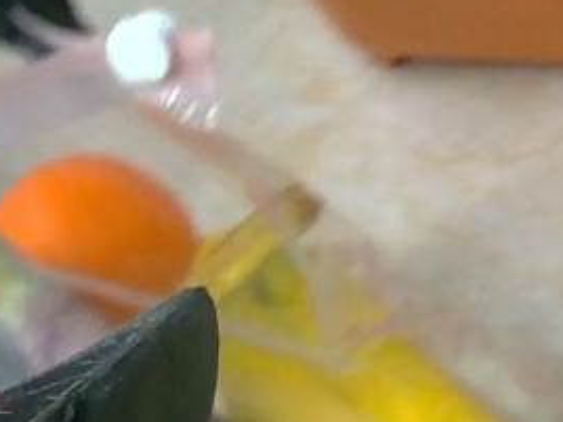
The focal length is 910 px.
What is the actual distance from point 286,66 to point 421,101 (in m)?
0.12

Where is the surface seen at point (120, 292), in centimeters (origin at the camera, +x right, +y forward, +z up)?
(-5.0, 31.3, -2.7)

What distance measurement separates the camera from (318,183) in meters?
0.56

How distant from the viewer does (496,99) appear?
1.737 feet

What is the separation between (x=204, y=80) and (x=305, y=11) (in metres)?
0.45

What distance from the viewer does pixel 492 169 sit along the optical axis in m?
0.50

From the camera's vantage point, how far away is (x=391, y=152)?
0.55m

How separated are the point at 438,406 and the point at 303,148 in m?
0.30

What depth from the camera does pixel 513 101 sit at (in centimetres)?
52.1

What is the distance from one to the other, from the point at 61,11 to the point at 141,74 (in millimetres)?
72

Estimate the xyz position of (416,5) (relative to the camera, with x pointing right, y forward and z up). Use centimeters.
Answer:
(7.6, 49.8, 11.5)

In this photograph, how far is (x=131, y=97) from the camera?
221mm

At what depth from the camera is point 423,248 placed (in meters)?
0.50

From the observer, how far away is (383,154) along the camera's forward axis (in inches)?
21.61

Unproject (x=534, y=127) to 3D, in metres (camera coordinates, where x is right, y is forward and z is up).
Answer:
(0.145, 0.505, 0.048)

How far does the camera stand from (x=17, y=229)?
1.017ft

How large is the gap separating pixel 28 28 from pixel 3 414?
7.36 inches
